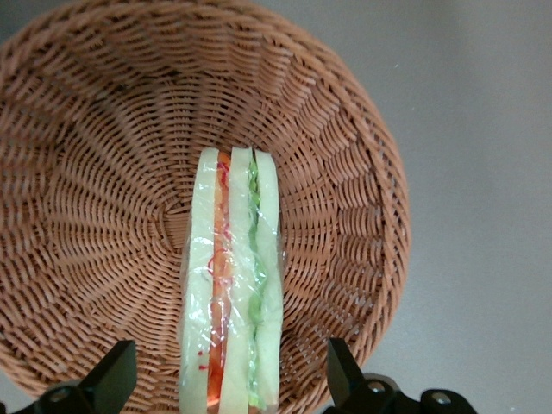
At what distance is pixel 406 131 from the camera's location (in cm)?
25.1

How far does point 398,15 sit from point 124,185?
231 mm

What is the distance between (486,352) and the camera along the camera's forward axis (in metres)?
0.280

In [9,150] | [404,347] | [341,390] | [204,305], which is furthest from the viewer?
[404,347]

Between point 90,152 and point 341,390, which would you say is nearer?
point 341,390

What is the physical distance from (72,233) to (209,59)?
16.0cm

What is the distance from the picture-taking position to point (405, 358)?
28.0cm

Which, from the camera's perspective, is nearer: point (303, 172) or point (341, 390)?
point (341, 390)

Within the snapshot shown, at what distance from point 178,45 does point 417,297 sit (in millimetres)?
255

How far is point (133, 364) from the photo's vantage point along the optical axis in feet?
0.458

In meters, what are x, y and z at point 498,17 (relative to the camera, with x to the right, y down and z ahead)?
(0.159, -0.139, 0.240)

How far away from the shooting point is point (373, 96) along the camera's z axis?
0.247m

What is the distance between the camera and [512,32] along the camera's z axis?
0.792ft

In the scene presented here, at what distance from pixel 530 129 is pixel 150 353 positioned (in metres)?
0.338

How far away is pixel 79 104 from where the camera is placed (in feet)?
0.745

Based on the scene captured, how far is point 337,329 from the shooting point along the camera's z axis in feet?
0.756

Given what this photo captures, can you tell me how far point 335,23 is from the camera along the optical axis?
0.782 feet

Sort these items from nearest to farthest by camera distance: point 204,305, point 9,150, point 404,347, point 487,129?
point 204,305 < point 9,150 < point 487,129 < point 404,347

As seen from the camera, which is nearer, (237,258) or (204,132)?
(237,258)

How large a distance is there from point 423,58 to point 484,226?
13.8cm

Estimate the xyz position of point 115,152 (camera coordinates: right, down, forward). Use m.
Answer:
(-0.116, -0.042, 0.237)

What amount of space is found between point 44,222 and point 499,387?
391 millimetres

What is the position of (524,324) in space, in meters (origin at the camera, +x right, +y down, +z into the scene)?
(0.205, 0.094, 0.277)
